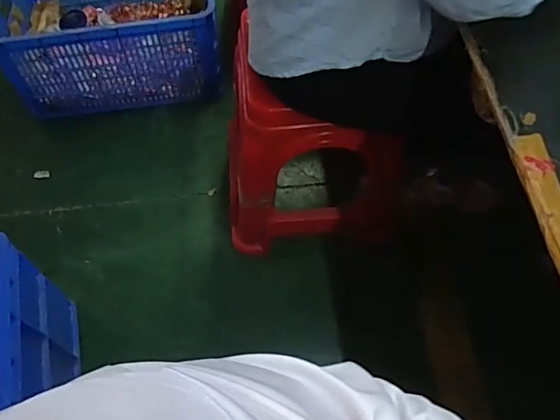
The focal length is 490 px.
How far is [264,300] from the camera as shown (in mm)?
1142

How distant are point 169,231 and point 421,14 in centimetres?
78.1

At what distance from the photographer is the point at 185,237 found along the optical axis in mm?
1167

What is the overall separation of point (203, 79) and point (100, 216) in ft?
1.554

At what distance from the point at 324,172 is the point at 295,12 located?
2.304 ft

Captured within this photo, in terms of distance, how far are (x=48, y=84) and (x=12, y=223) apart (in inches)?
15.43

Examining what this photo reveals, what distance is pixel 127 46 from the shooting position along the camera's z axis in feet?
4.104

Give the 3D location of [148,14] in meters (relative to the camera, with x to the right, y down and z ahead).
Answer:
(-0.420, -0.627, 1.520)

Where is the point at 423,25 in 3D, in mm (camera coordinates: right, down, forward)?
(175, -226, 610)

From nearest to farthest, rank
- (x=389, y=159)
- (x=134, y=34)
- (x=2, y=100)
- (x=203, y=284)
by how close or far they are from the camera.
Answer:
(x=389, y=159) < (x=203, y=284) < (x=134, y=34) < (x=2, y=100)

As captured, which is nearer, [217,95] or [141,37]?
[141,37]

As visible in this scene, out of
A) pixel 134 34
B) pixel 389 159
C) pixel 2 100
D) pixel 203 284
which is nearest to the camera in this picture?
pixel 389 159

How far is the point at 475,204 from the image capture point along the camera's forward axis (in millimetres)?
1118

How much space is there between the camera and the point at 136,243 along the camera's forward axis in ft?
3.831

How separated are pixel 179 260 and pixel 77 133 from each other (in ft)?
1.741

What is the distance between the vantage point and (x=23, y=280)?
2.788ft

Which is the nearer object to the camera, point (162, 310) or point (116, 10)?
point (162, 310)

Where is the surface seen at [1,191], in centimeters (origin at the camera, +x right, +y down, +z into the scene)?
(-74.2, -4.8, 125.4)

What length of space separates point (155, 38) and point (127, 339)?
755 mm

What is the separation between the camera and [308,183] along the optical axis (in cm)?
130.1

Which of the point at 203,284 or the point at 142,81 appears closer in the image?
the point at 203,284

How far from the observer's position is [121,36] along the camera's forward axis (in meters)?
1.221

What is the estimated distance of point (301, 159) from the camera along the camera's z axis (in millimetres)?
1340
